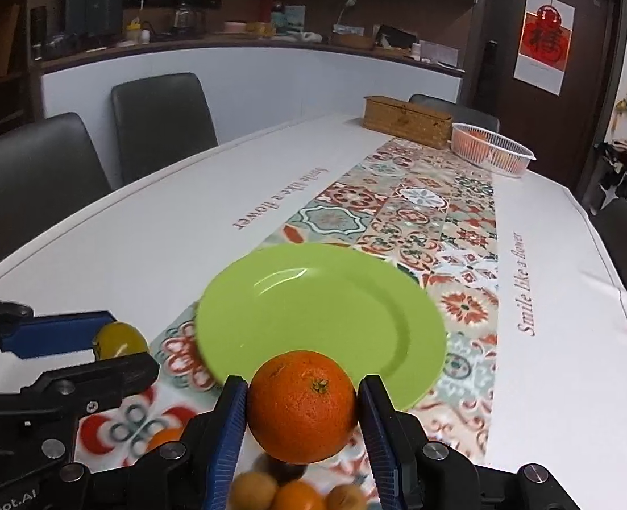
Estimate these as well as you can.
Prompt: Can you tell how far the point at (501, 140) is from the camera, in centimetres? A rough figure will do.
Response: 98 centimetres

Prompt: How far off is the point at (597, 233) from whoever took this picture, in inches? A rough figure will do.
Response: 25 inches

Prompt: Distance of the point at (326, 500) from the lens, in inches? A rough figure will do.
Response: 7 inches

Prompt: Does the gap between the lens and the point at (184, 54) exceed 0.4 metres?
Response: yes

